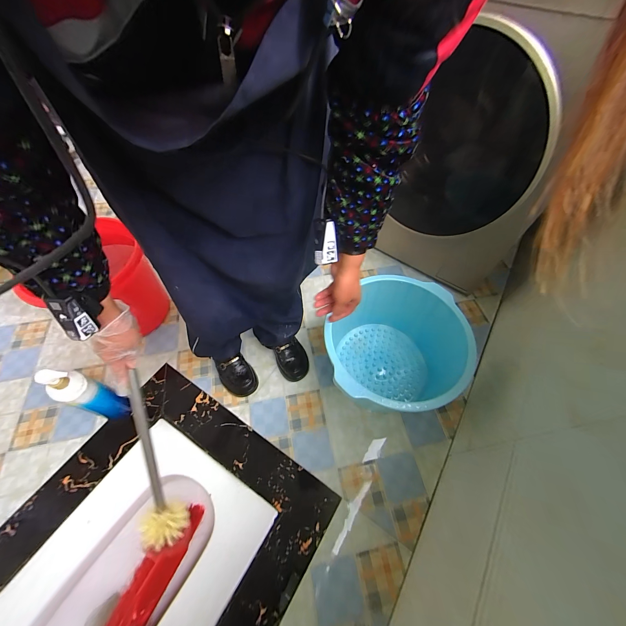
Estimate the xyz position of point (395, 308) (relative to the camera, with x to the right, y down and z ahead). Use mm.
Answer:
(253, -14, 837)

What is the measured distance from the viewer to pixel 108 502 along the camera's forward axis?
26.16 inches

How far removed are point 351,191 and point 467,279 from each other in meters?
0.705

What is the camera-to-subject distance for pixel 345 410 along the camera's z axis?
0.784 m

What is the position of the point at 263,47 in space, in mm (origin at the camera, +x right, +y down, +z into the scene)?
(-30, -161, 164)

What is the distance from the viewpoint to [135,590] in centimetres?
62.6

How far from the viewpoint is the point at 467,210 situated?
87.7 centimetres

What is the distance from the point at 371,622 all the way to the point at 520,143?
3.960 ft

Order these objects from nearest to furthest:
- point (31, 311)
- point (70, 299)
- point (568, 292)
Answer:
1. point (70, 299)
2. point (568, 292)
3. point (31, 311)

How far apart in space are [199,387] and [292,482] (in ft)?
1.240

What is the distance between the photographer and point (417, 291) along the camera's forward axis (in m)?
0.764

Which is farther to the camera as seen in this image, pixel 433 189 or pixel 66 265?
pixel 433 189

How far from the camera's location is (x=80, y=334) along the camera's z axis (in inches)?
14.02

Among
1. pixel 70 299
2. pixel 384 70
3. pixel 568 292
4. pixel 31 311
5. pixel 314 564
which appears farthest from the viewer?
pixel 31 311

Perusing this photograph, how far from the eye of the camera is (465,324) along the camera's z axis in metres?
0.688

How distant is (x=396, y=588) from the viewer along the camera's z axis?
1.912 feet

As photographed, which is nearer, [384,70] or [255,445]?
[384,70]

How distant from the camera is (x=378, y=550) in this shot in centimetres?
61.8

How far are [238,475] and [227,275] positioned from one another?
1.705 feet

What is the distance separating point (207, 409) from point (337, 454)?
388mm

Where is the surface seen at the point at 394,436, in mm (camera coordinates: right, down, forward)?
(224, 340, 747)

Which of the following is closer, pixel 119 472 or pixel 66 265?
pixel 66 265

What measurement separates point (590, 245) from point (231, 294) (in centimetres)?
88.7
